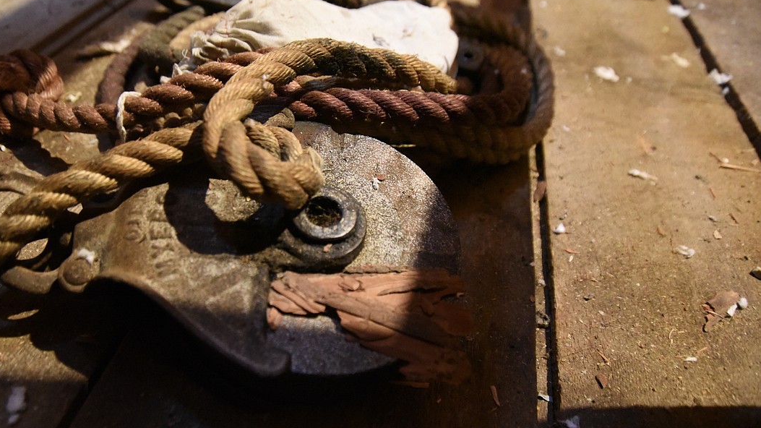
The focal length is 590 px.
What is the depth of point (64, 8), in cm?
59.3
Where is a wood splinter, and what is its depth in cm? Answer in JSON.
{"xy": [386, 315], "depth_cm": 32.6}
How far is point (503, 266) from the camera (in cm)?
42.1
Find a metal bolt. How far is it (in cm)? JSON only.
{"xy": [327, 217], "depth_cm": 35.1}
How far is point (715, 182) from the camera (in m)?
0.480
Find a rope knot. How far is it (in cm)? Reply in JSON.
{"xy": [9, 82], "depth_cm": 41.9}
